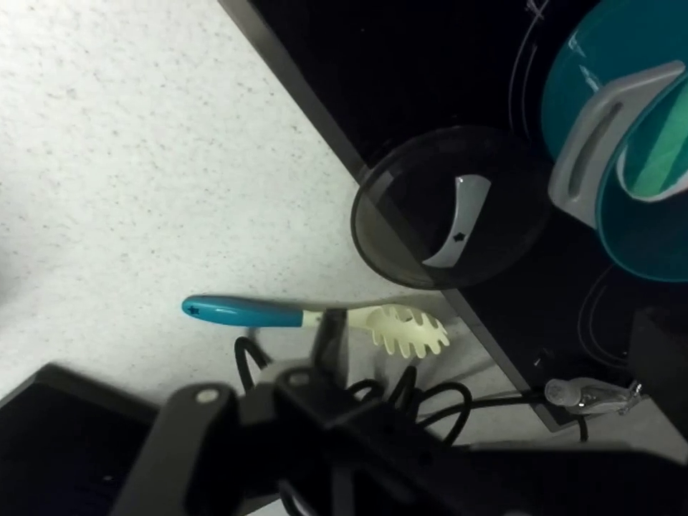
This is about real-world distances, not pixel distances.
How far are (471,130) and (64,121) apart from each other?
18.5 cm

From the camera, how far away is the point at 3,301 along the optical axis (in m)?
0.322

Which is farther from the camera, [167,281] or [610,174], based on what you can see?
[167,281]

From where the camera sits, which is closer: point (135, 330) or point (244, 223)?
point (244, 223)

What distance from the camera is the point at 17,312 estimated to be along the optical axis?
0.330 meters

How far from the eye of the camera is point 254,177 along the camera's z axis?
0.890 ft

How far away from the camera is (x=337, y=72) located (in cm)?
23.1

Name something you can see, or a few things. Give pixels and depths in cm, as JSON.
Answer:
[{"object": "translucent lid", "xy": [433, 208], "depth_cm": 27.8}, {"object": "cooktop", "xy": [419, 57], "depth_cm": 22.9}]

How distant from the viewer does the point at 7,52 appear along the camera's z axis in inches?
8.67

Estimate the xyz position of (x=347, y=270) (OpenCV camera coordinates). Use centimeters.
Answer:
(0.3, 0.8, 32.4)

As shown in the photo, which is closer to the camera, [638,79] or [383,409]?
[383,409]

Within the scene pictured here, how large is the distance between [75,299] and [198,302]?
0.072 meters

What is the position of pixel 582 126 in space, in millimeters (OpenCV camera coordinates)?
(78, -43, 167)

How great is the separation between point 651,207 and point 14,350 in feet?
1.245

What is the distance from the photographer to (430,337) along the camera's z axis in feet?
1.143

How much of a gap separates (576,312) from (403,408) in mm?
141

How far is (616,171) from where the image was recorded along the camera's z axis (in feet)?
0.609

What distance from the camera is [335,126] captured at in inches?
9.85
